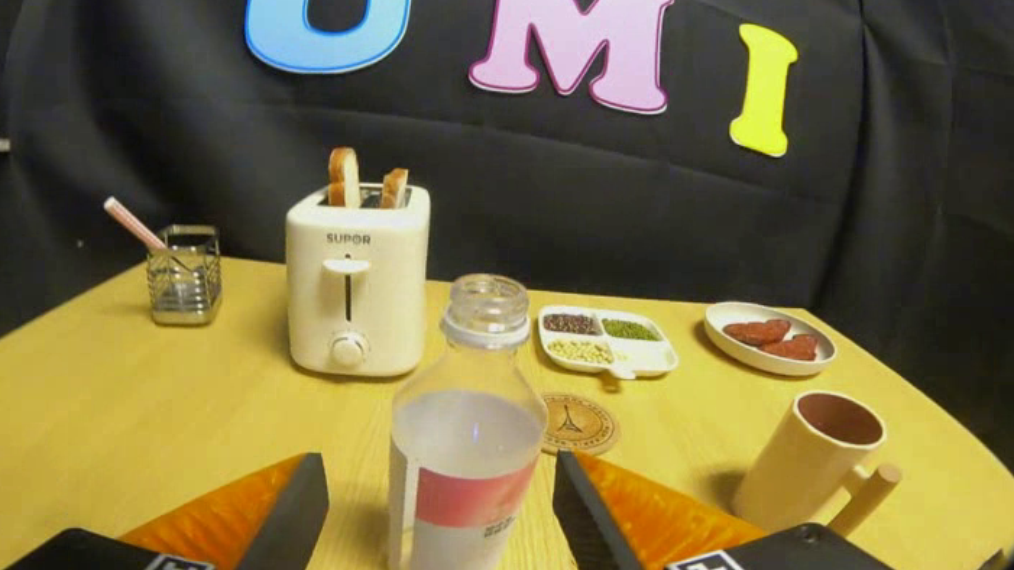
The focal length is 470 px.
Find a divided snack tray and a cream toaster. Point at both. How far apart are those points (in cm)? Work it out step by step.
Divided snack tray: at (641, 355), depth ≈ 48.7 cm
Cream toaster: at (352, 246), depth ≈ 36.1 cm
Gap across the image ≈ 31.6 cm
Depth gap = 48.7 − 36.1 = 12.6 cm
Straight-line distance = √(gap across the image² + depth gap²) = √(31.6² + 12.6²) = 34.0 cm
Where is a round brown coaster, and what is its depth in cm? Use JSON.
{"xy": [583, 427], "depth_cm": 35.5}
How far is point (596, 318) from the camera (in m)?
0.568
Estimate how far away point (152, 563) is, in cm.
6.3
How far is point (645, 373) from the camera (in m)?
0.454
